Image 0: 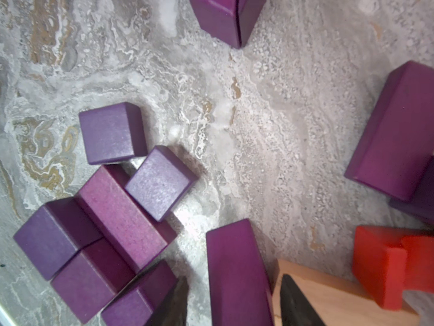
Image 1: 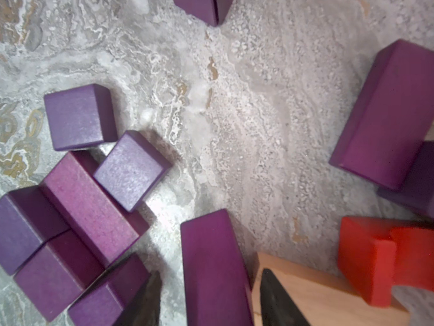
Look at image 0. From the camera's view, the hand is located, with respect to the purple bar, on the right.
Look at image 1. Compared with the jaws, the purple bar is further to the left in the image.
